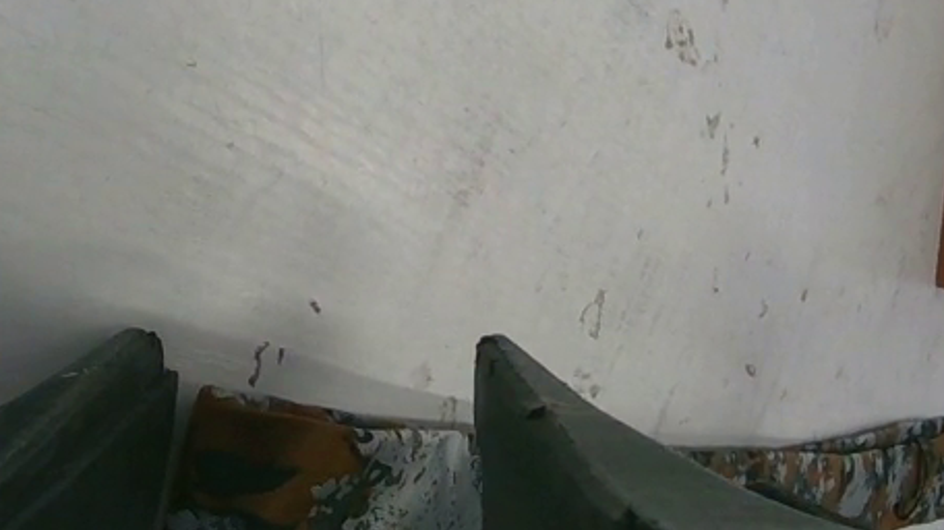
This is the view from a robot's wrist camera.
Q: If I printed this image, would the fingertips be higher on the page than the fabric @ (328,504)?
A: Yes.
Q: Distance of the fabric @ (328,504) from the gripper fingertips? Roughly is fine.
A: The gap is 4 cm.
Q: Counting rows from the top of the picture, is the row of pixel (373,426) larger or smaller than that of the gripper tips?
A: The row number is larger for pixel (373,426).
